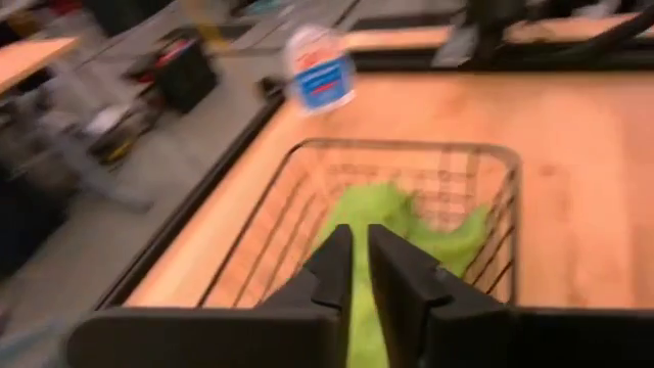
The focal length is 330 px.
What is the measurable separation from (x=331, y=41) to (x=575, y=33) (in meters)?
0.412

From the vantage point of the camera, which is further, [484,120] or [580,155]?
[484,120]

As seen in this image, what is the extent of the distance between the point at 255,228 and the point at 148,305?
17.5cm

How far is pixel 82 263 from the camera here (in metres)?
1.819

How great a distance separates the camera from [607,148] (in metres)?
0.404

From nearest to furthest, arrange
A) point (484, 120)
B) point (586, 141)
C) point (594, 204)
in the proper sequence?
point (594, 204), point (586, 141), point (484, 120)

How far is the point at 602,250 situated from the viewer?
0.329 m

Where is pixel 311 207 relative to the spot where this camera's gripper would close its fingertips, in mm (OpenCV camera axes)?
(-37, 10, 372)

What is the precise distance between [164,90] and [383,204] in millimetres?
2721

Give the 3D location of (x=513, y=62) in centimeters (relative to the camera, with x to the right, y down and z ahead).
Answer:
(30.2, -20.5, 54.0)

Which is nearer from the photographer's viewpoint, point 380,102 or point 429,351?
point 429,351

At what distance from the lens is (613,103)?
0.449m

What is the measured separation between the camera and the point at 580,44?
505mm

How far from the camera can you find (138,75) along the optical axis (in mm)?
2595

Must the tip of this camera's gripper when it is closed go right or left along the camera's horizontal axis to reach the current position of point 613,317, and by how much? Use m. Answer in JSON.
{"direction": "right", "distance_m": 0.020}

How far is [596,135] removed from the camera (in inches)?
16.64

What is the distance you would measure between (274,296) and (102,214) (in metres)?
2.471

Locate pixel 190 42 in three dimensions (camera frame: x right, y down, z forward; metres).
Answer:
(-1.113, -1.159, 2.633)

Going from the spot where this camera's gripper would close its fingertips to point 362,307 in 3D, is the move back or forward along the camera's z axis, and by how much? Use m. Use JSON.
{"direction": "forward", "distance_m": 0.182}

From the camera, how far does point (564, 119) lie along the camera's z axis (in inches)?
17.85

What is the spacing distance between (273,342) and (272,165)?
0.543 meters

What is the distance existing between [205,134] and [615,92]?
7.655 feet

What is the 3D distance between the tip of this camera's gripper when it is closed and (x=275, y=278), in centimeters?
33.2

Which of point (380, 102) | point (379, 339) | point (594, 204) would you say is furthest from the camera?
point (380, 102)

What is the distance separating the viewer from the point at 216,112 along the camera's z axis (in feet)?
8.392

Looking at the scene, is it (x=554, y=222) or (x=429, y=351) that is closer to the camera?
(x=429, y=351)

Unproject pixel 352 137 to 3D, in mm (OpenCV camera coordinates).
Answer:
(37, -83, 554)
